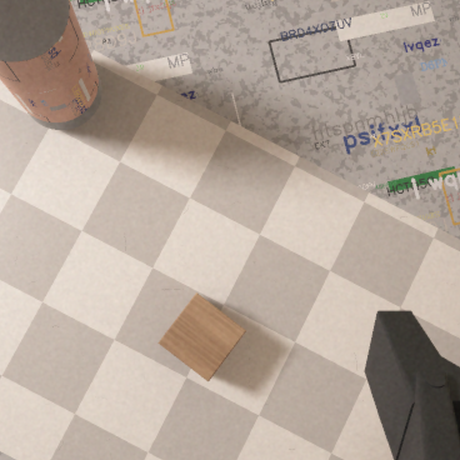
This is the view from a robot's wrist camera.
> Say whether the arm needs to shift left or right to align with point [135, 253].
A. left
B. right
A. left
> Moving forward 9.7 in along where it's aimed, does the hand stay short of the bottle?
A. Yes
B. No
B. No
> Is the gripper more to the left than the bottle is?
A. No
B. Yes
A. No
